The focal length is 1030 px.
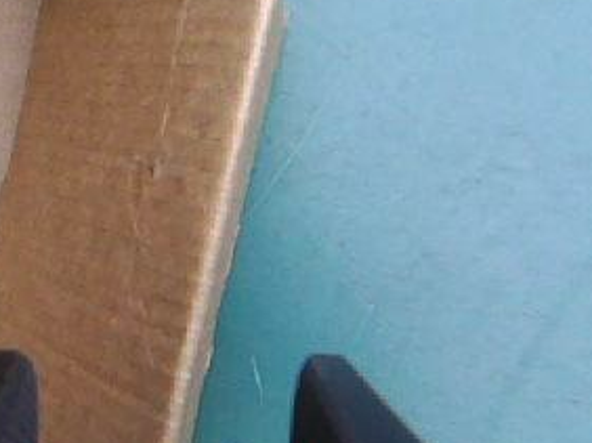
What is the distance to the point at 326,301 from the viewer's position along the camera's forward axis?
0.956ft

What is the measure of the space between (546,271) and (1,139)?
154 mm

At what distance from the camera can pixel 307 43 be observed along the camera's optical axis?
292mm

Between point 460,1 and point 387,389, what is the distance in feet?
0.36

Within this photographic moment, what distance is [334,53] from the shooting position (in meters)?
0.29

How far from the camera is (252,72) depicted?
181 millimetres

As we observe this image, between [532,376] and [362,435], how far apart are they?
0.660 feet

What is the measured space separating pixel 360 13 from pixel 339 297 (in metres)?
0.08

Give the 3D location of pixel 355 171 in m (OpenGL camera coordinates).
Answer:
(0.016, 0.014, -0.292)

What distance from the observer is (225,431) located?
0.29m

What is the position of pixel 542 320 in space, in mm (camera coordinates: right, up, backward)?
(65, -26, -294)

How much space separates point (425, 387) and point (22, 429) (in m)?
0.20

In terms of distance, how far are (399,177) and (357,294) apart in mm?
34

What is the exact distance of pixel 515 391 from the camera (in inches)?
11.54

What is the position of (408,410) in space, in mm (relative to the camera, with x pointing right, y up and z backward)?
(30, -51, -292)

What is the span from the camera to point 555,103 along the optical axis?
0.29 metres

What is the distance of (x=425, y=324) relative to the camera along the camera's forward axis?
29.2cm

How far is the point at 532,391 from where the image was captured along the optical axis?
29.3 cm
